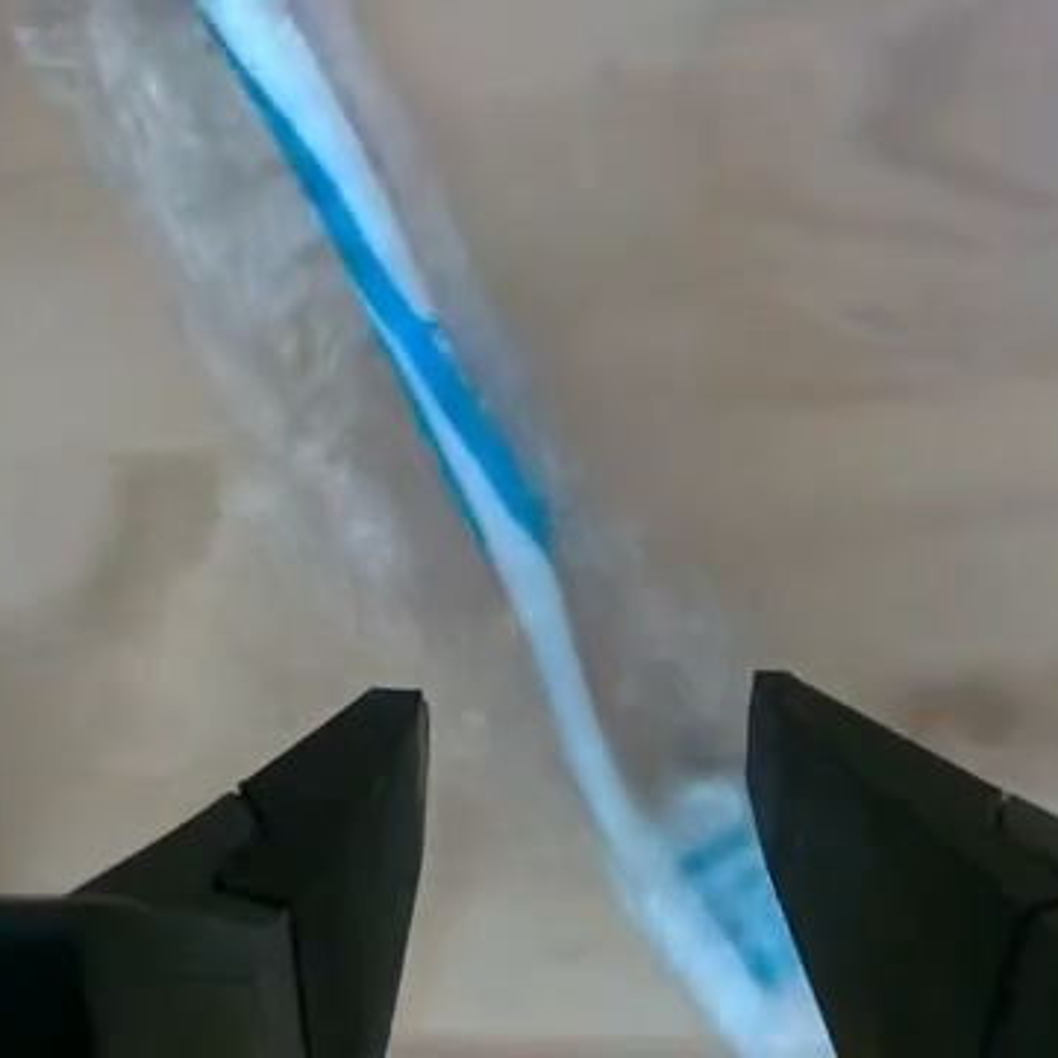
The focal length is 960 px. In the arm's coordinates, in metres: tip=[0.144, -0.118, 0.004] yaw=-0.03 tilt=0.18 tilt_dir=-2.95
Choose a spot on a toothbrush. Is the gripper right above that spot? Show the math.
Toothbrush: at (692, 865)
Going straight down, the gripper lands at: (593, 629)
Offset right in the image ≈ 0.016 m
Offset up in the image ≈ -0.036 m
Image right, in the arm's axes = (cos(yaw), sin(yaw)) = (cos(-0.03), sin(-0.03)) = (1.000, -0.030)
Image up, in the arm's axes = (-sin(yaw), cos(yaw)) = (0.030, 1.000)
Move = offset right × image right + offset up × image up = 0.016 × (1.000, -0.030) + (-0.036) × (0.030, 1.000) = (0.015, -0.036) m
Target = tip + move = (0.144, -0.118) + (0.015, -0.036) = (0.159, -0.154) m
Distance to move = √(0.015² + (-0.036)²) = 0.039 m
Lined up (within 0.02 m)? 0.039 ≥ 0.02, so no
